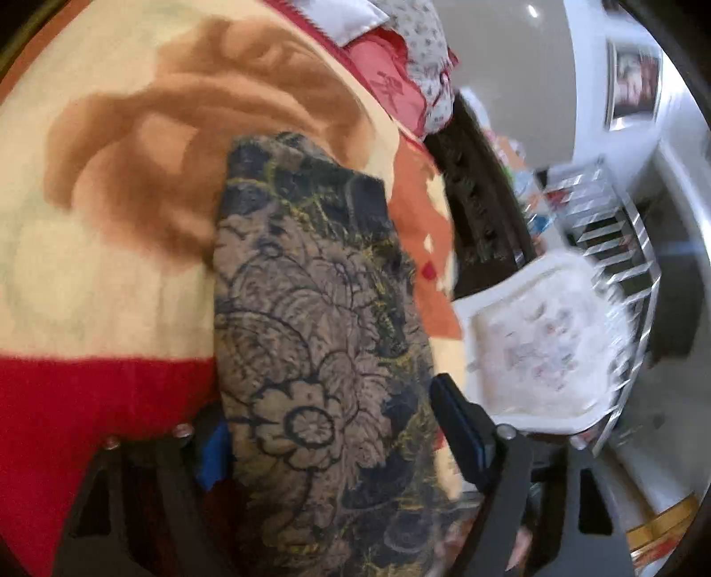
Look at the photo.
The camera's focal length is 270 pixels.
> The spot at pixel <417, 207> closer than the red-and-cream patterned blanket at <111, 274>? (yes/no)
no
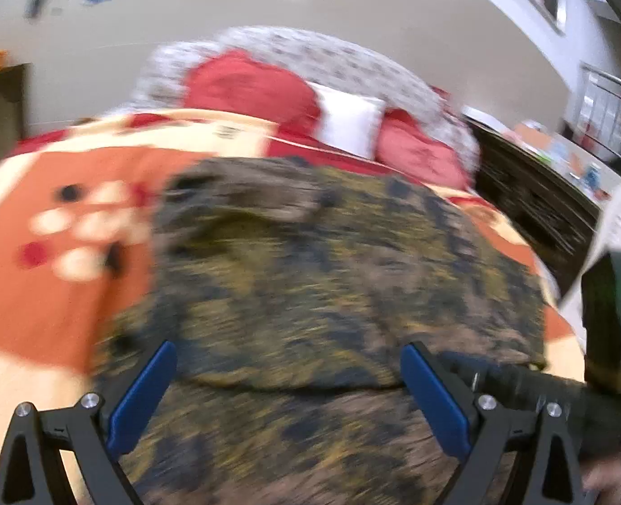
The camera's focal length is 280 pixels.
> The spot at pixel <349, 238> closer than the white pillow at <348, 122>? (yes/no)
yes
